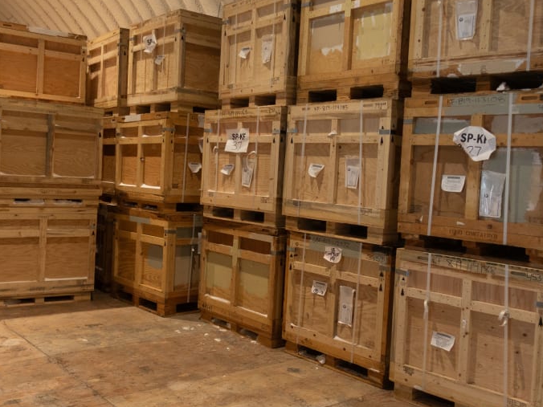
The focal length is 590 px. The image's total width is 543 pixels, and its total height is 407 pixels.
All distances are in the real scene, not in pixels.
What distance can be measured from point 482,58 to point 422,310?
215 cm

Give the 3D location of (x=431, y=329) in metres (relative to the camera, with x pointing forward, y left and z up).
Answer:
(5.06, -1.34, -1.06)

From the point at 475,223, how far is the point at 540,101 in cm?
105

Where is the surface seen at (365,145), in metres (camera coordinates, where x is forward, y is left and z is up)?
(5.64, -0.89, 0.55)

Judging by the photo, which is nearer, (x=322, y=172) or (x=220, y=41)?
(x=322, y=172)

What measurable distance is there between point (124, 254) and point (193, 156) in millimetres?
1864

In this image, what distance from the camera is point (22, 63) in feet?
27.9

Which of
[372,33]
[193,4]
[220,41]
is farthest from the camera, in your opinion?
[193,4]

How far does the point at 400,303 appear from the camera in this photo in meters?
5.25

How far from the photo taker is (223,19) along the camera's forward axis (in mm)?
7245

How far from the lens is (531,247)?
450cm

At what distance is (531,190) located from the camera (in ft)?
14.9

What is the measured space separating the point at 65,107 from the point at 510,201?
19.2 ft

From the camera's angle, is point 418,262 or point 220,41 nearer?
point 418,262

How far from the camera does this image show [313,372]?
595 centimetres

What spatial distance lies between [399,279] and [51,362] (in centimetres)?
343

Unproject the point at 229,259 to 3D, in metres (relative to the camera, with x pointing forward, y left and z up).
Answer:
(7.19, 0.51, -0.68)

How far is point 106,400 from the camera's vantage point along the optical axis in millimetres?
4894

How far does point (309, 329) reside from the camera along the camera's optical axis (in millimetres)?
6162

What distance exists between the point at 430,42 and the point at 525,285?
2.17m

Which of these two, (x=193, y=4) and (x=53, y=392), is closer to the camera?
(x=53, y=392)

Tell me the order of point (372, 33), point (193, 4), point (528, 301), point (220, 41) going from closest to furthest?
1. point (528, 301)
2. point (372, 33)
3. point (220, 41)
4. point (193, 4)

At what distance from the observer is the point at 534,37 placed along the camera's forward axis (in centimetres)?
453
